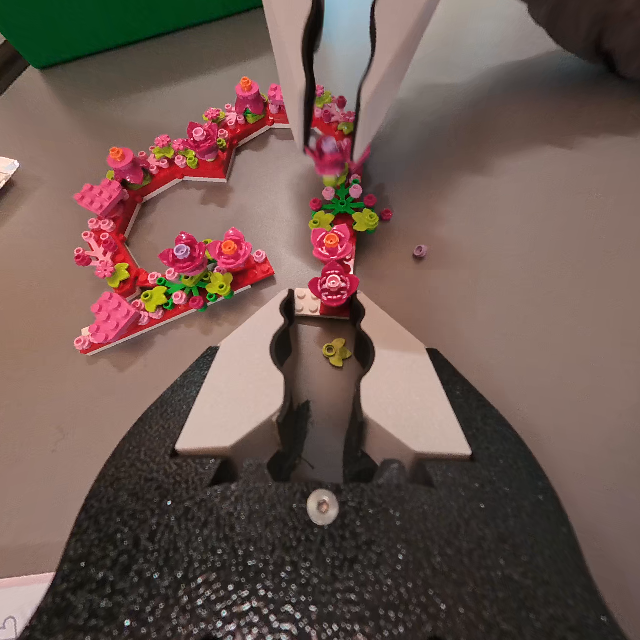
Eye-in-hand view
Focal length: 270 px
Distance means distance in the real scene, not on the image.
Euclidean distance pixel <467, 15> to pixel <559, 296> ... 30.2 cm
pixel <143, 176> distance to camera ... 18.6 cm
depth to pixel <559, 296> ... 16.6 cm
